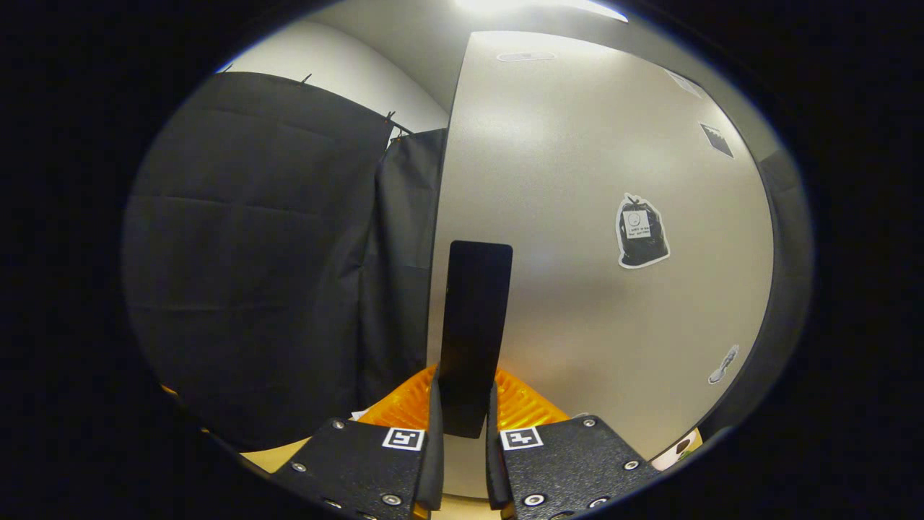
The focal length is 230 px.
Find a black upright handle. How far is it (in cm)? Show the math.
Location: (473, 324)
Edges: (442, 336), (501, 342)
Apparent size = √((501 − 442)² + (342 − 336)²) = 59 px
True size ≈ 3.2 cm
Depth = focal length × true size / apparent size = 230 × 3.2 / 59 = 12.5 cm
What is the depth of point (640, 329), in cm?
12.0
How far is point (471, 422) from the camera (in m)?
0.113
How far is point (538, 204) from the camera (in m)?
0.143
